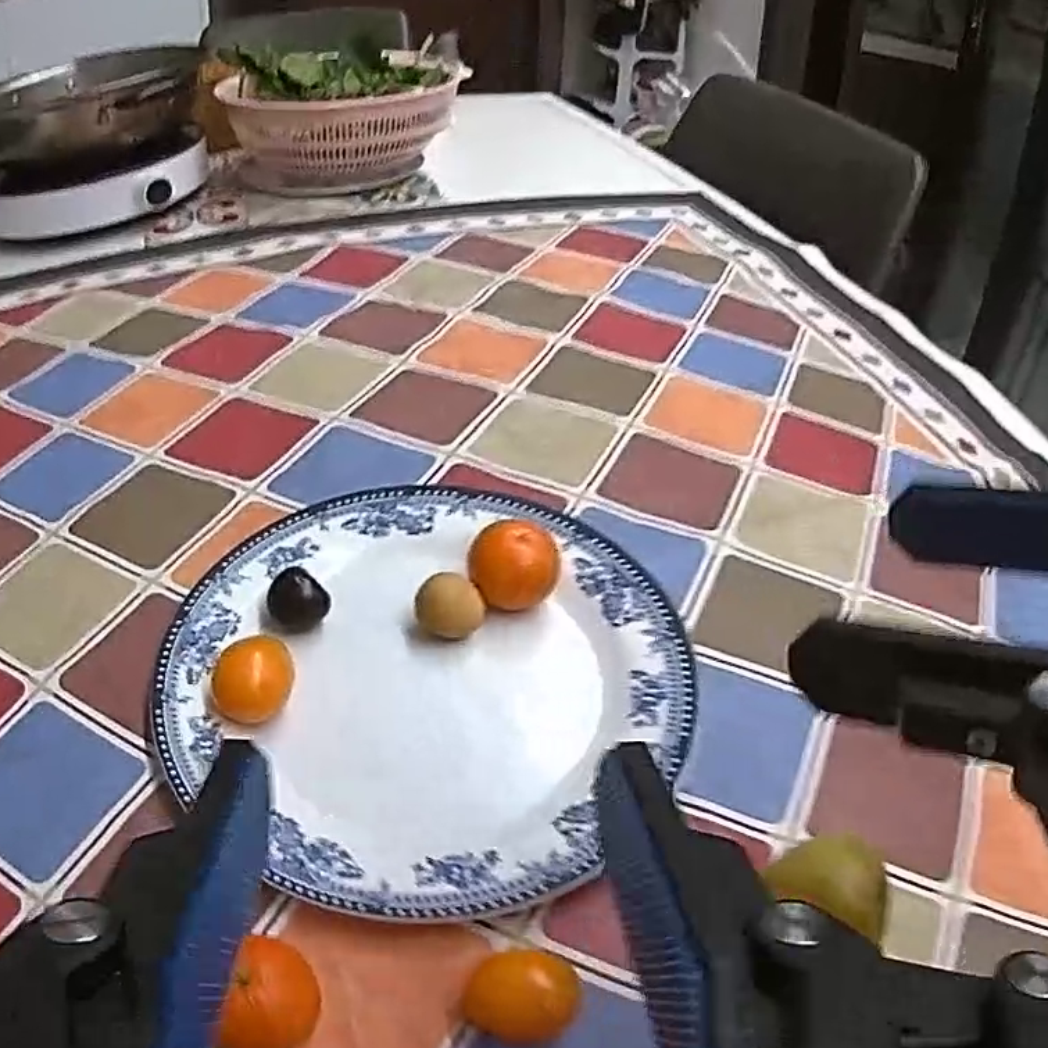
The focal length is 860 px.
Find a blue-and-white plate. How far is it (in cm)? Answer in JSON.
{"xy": [430, 771], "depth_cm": 31.0}
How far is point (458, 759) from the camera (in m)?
0.315
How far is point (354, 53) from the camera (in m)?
0.823
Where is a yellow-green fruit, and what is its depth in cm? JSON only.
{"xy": [832, 872], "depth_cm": 23.0}
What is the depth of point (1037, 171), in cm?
111.8
